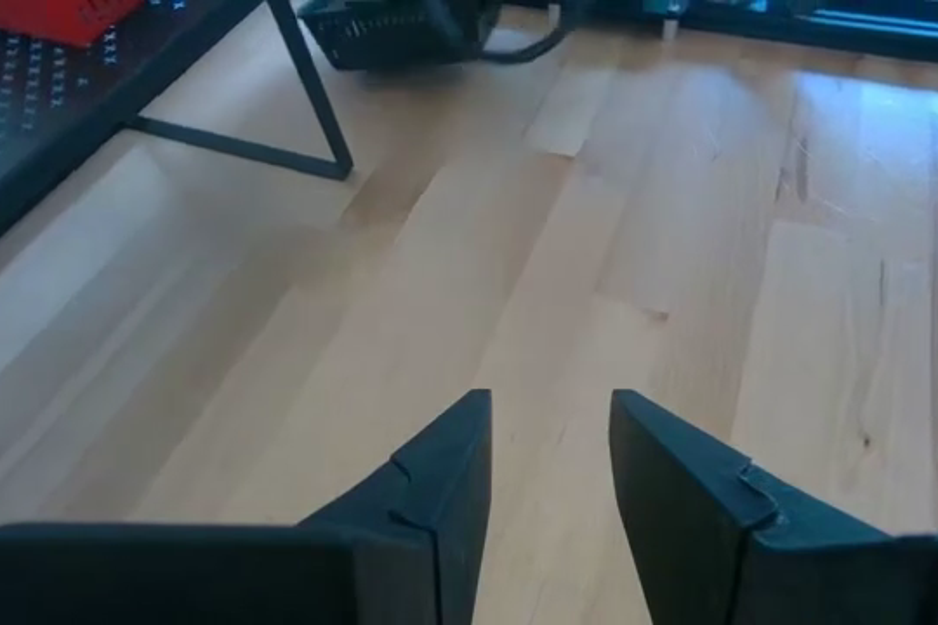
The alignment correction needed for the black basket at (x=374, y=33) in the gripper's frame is 0.109 meters to the left and 0.116 meters up.
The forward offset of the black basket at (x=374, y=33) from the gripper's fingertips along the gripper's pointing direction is 0.398 meters.
